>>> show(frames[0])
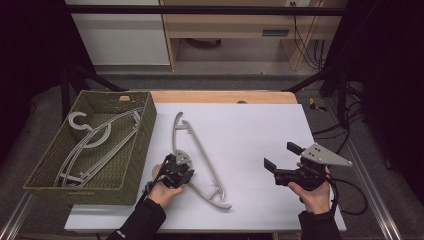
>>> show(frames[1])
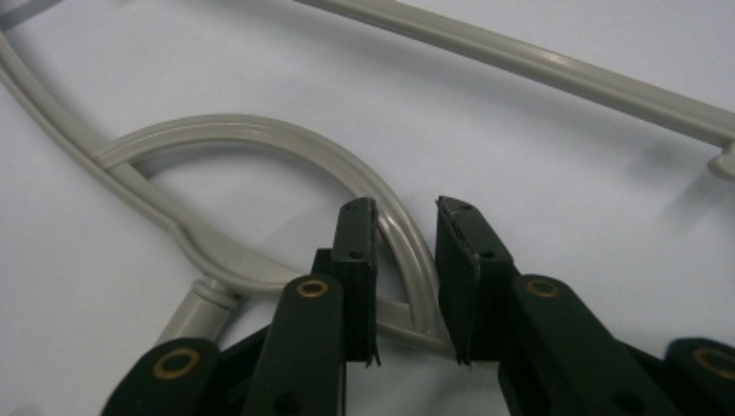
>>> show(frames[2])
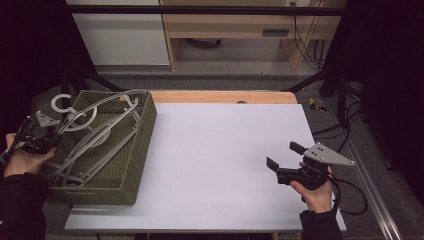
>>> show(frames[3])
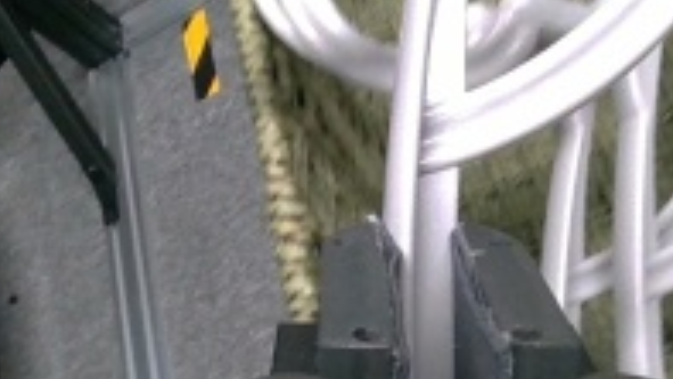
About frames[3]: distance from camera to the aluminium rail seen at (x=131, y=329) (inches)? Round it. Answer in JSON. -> {"answer_in": 43}
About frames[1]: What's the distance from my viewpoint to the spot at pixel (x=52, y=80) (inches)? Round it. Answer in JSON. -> {"answer_in": 6}
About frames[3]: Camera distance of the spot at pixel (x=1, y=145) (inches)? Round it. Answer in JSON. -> {"answer_in": 55}
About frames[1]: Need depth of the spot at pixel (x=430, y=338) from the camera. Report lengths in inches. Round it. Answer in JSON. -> {"answer_in": 3}
